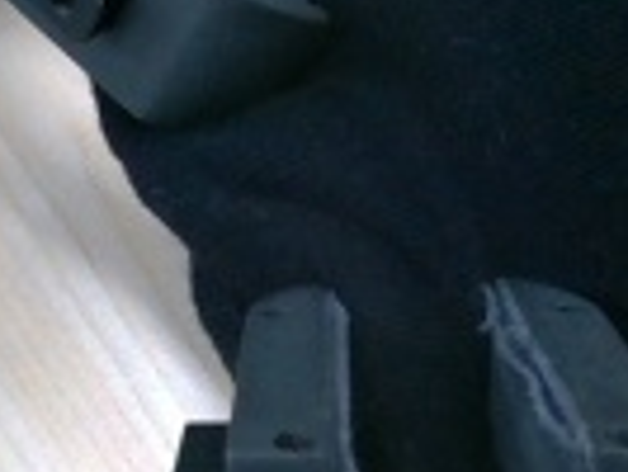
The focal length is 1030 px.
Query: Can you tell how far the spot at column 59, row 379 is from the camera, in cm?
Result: 14.9cm
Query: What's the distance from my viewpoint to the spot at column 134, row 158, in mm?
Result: 129mm
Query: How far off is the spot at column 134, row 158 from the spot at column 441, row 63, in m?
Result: 0.040m
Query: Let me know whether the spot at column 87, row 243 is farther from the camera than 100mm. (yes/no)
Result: Yes
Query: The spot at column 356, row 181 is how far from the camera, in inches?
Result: 4.4in
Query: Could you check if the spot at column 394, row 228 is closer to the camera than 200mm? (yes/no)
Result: Yes
